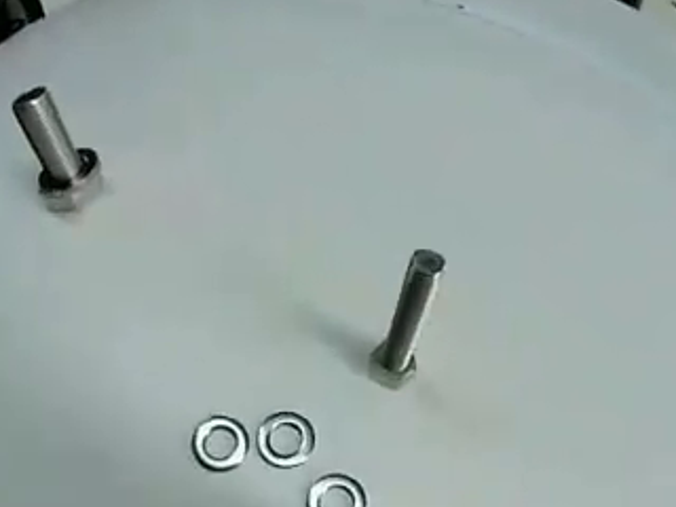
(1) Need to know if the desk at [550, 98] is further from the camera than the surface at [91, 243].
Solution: Yes.
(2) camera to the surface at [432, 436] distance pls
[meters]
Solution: 0.14 meters.
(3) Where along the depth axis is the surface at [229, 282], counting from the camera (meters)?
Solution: 0.18 meters.
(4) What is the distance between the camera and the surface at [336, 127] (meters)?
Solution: 0.25 meters.
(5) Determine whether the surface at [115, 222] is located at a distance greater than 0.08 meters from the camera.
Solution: Yes.
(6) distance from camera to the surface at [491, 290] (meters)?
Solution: 0.18 meters.
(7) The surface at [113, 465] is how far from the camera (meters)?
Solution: 0.13 meters.
